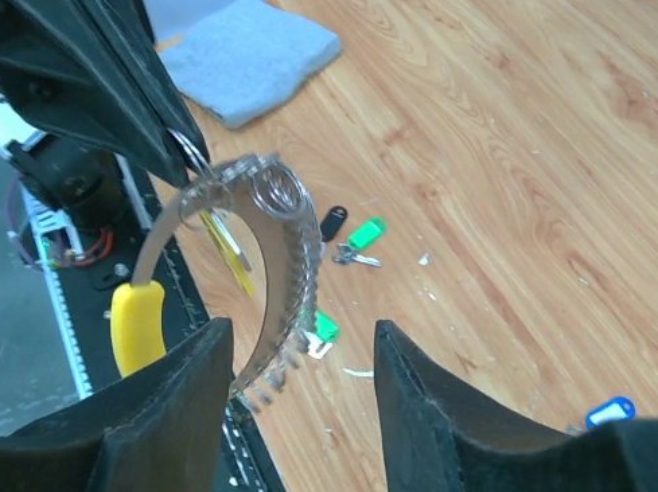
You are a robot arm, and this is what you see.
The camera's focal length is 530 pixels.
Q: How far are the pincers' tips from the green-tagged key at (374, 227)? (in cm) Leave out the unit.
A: 43.0
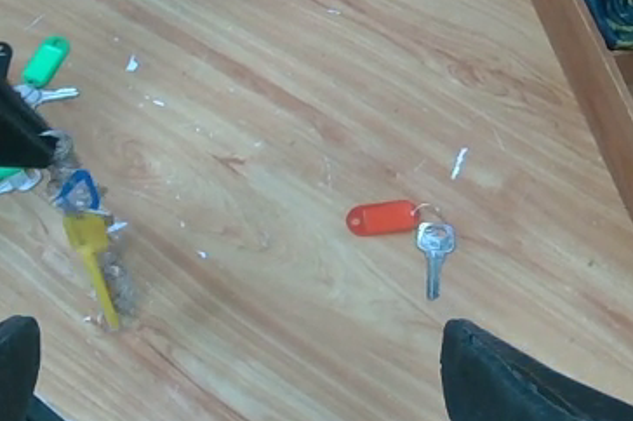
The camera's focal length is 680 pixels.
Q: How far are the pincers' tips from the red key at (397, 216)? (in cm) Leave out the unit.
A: 31.9
